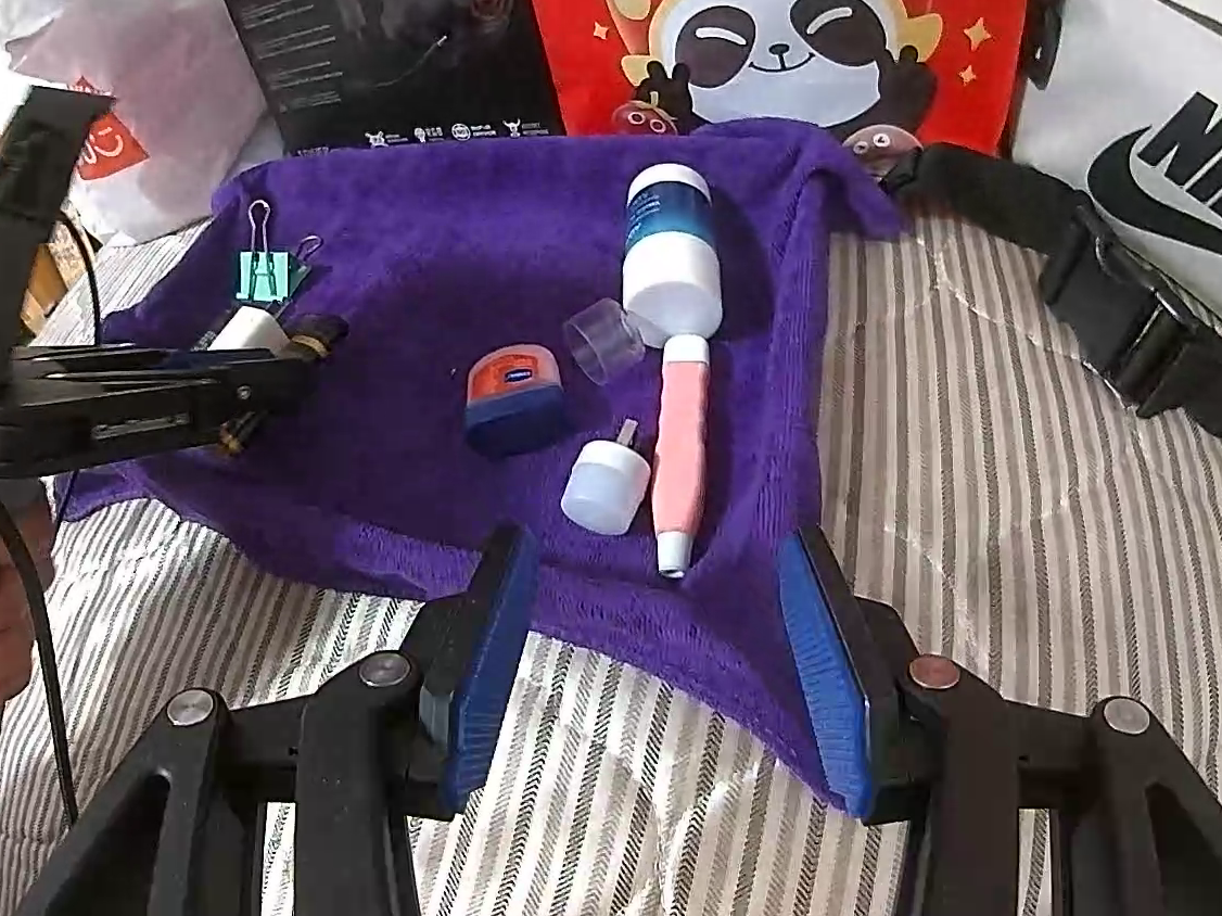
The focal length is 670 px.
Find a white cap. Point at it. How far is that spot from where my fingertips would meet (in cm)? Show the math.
Where the fingertips would meet: at (665, 557), depth ~ 12.9 cm
White cap: at (606, 485), depth ~ 19.6 cm
Forward = object depth - fingertip depth = 19.6 - 12.9 = 6.7 cm
Right of the fingertips ~ -1.7 cm
Down from the fingertips ~ -0.3 cm
Straight-line distance = sqrt(forward**2 + right**2 + down**2) = sqrt(6.7**2 + (-1.7)**2 + (-0.3)**2) = 6.9 cm
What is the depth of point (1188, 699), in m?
0.140
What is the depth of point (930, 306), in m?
0.256
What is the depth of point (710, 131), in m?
0.294
